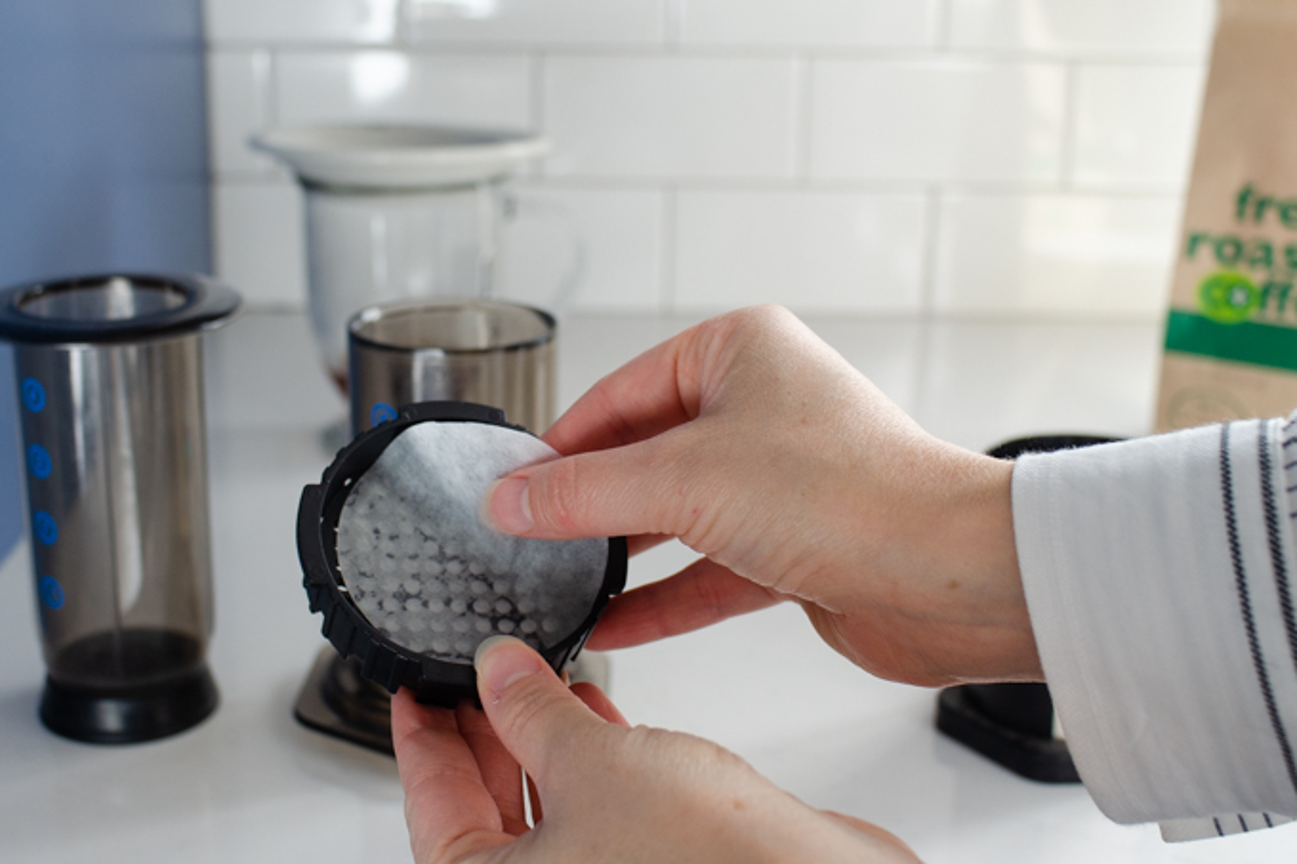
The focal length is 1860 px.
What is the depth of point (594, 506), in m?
0.397
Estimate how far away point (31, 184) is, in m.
0.557
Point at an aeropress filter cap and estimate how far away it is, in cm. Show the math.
Location: (443, 555)
Opposite edges: (321, 479), (584, 639)
Apparent span = sqrt((584 - 321)^2 + (639 - 479)^2) = 308 px
Real span: about 6.8 cm
Depth = focal length * real span / apparent span = 1860 * 6.8 / 308 = 41.1 cm
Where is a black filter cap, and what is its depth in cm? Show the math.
Location: (348, 613)
Opposite edges: (325, 472), (557, 670)
Apparent span = sqrt((557 - 325)^2 + (670 - 472)^2) = 305 px
Real span: about 6.4 cm
Depth = focal length * real span / apparent span = 1860 * 6.4 / 305 = 39.0 cm
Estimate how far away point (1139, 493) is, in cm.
37.5
